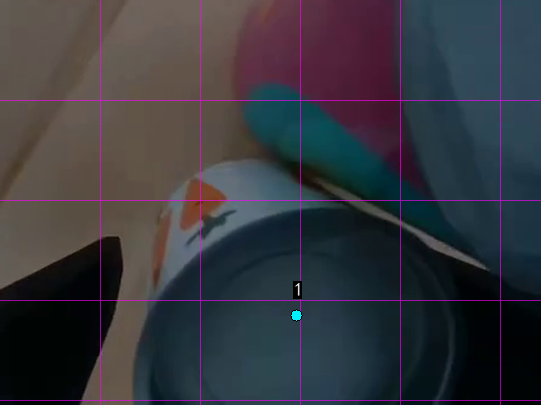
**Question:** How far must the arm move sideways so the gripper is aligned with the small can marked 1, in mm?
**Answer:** 4 mm right.

